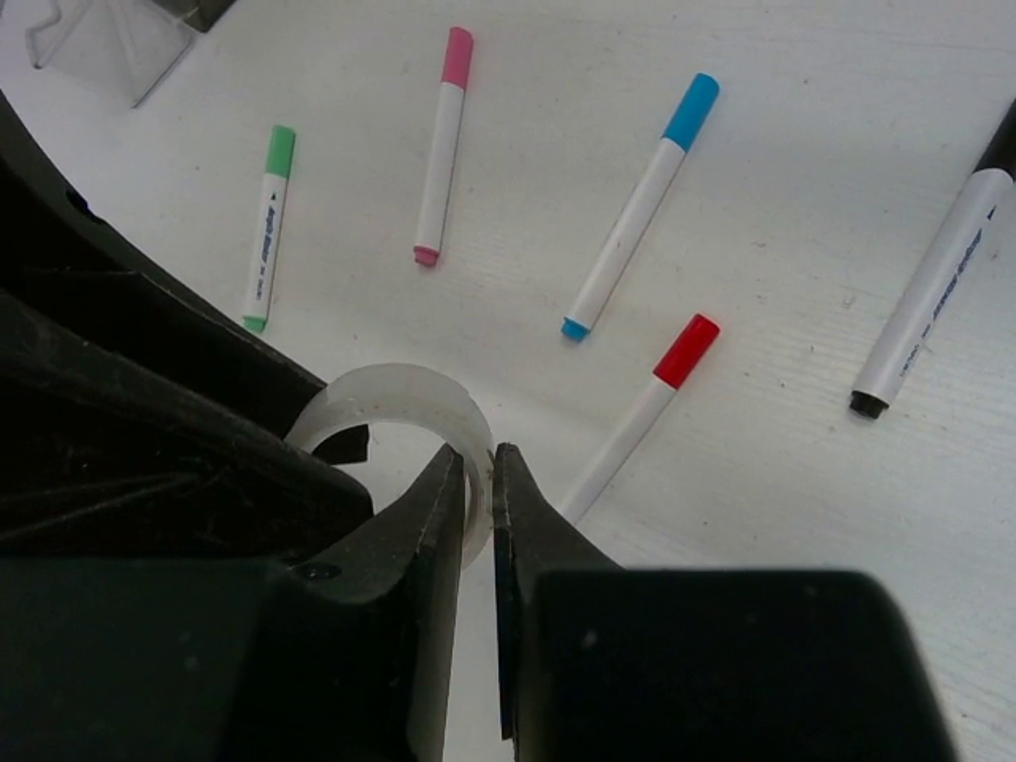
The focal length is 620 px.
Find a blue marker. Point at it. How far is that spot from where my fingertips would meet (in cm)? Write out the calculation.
Where the fingertips would meet: pixel (482, 460), depth ≈ 14.9 cm
Blue marker: pixel (689, 118), depth ≈ 25.9 cm
Ahead = object depth − fingertip depth = 25.9 − 14.9 = 11.0 cm
Right of the fingertips ≈ 8.2 cm
Down from the fingertips ≈ -13.1 cm
Total distance = √(ahead² + right² + down²) = √(11.0² + 8.2² + (-13.1)²) = 19.0 cm
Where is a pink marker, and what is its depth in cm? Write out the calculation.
Pixel: (461, 40)
Opposite edges: (425, 265), (462, 29)
Size in the image = √((462 − 425)² + (265 − 29)²) = 239 px
Physical size ≈ 12.4 cm
Distance from the camera = focal length × physical size / size in the image = 620 × 12.4 / 239 = 32.2 cm
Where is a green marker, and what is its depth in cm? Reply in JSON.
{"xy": [280, 150], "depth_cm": 36.8}
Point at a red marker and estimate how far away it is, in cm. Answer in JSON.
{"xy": [700, 332], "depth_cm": 24.9}
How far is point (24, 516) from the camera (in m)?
0.102
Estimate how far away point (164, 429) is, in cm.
10.5
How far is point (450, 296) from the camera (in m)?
0.313
